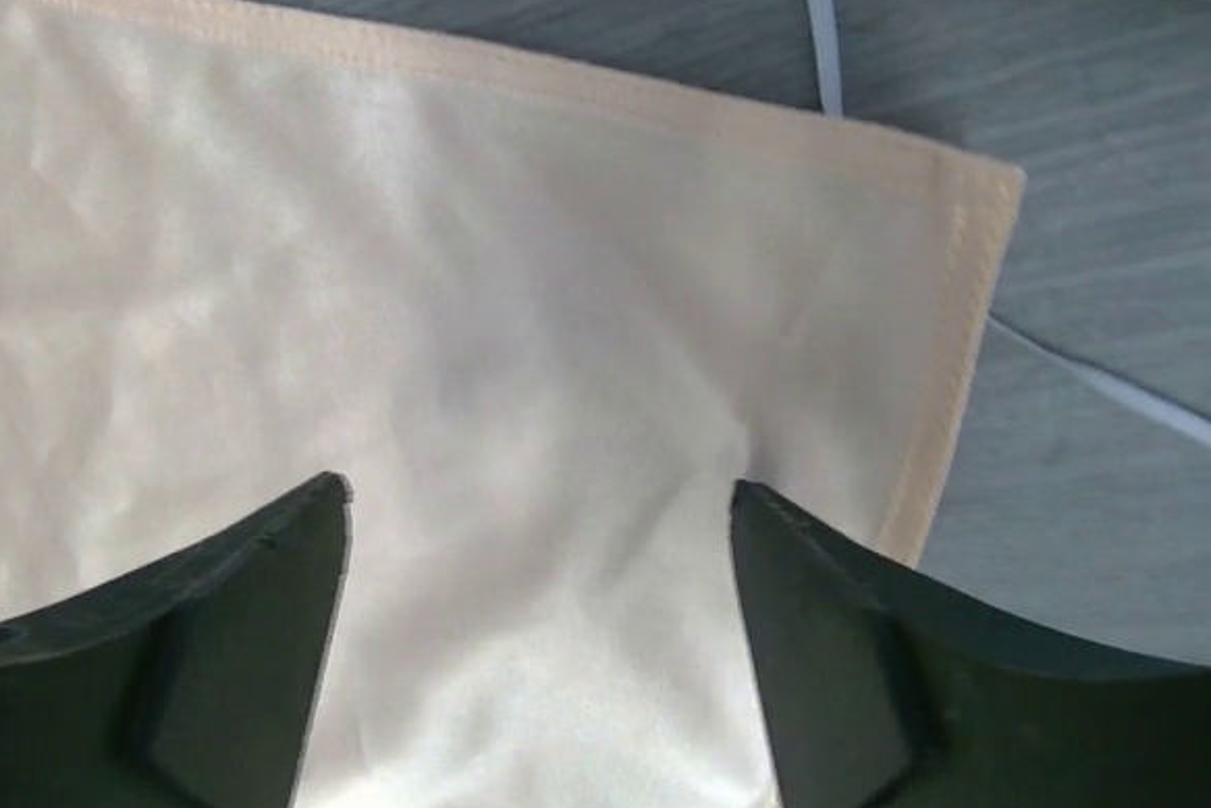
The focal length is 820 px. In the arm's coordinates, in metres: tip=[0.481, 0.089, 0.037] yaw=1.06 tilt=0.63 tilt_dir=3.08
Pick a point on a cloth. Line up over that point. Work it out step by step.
Cloth: pixel (217, 248)
Where the gripper would land: (563, 462)
Error right in the picture ≈ -0.076 m
Error up in the picture ≈ 0.040 m
Picture right, in the arm's axes = (cos(yaw), sin(yaw)) = (cos(1.06), sin(1.06)) = (0.489, 0.872)
Picture up, in the arm's axes = (-sin(yaw), cos(yaw)) = (-0.872, 0.489)
Move = error right × picture right + error up × picture up = -0.076 × (0.489, 0.872) + 0.040 × (-0.872, 0.489) = (-0.072, -0.047) m
New position = tip + move = (0.481, 0.089) + (-0.072, -0.047) = (0.409, 0.042) m
Distance to move = √((-0.072)² + (-0.047)²) = 0.086 m
Already lined up (within 0.02 m)? 0.086 ≥ 0.02, so no
